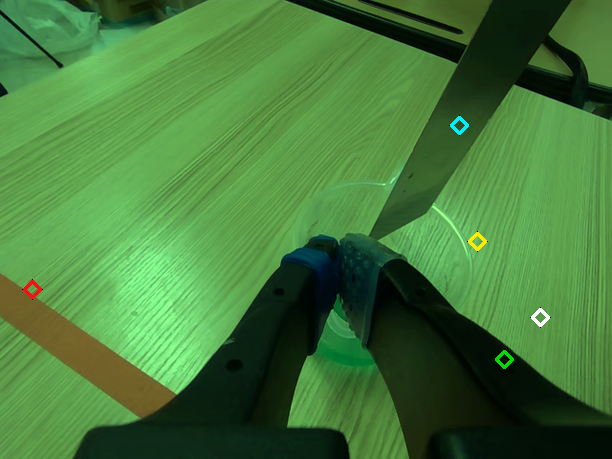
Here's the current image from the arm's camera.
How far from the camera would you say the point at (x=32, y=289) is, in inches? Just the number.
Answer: 9.9
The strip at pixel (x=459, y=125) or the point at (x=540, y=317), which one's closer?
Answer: strip at pixel (x=459, y=125)
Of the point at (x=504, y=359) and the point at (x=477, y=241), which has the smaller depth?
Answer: point at (x=504, y=359)
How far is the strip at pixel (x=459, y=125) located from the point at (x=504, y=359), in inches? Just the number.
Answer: 4.0
